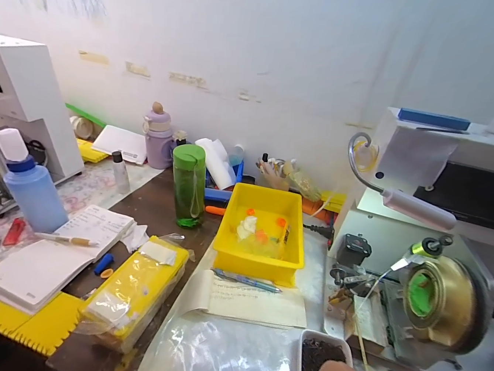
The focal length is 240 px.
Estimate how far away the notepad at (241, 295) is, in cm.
44.6
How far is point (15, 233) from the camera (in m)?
0.521
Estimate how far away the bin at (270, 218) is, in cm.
55.9
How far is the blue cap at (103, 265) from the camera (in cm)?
48.2
